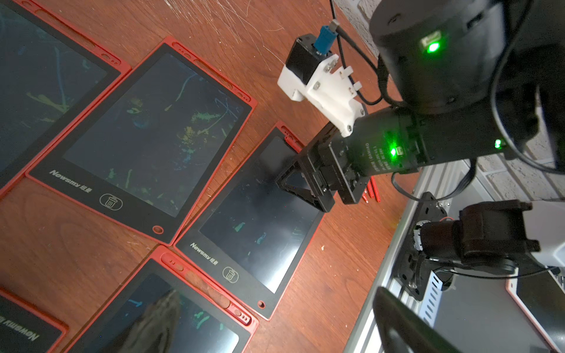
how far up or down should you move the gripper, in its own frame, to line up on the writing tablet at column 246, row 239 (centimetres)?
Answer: Move the gripper 8.7 cm down.
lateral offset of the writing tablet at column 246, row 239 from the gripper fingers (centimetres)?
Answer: Roughly 4.1 cm to the left.
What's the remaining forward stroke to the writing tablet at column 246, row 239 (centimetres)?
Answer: It's 13.1 cm.
